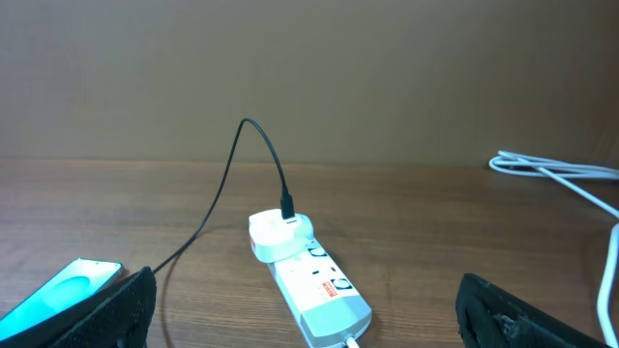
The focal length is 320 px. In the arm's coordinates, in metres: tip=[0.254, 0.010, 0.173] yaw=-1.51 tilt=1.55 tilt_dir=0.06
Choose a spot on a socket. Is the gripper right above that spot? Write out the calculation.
Socket: at (319, 284)
Where the gripper would land: below the image
Error right in the image ≈ 0.011 m
Error up in the image ≈ 0.163 m
Image right, in the arm's axes = (cos(yaw), sin(yaw)) = (cos(-1.51), sin(-1.51)) = (0.061, -0.998)
Image up, in the arm's axes = (-sin(yaw), cos(yaw)) = (0.998, 0.061)
Move = error right × image right + error up × image up = 0.011 × (0.061, -0.998) + 0.163 × (0.998, 0.061) = (0.163, -0.001) m
Goal = tip + move = (0.254, 0.010) + (0.163, -0.001) = (0.417, 0.009) m
Distance to move = √(0.163² + (-0.001)²) = 0.163 m
Lined up (within 0.02 m)? 0.163 ≥ 0.02, so no
